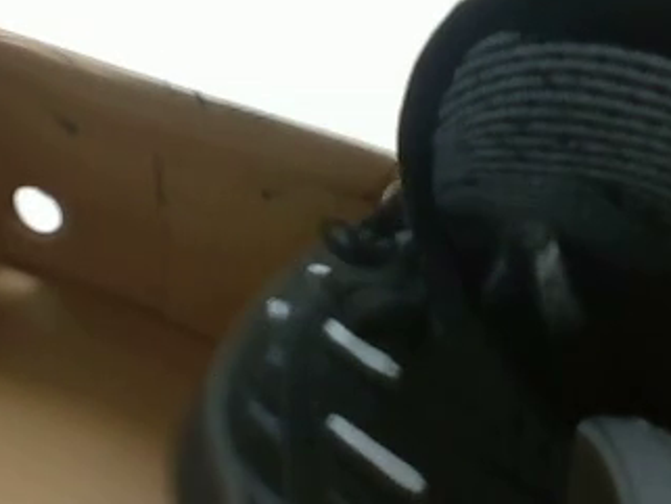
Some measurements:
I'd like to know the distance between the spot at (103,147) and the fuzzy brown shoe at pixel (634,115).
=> Not visible.
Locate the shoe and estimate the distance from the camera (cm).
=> (605,199), 16.9 cm
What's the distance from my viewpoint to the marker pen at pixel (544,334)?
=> Not in frame.
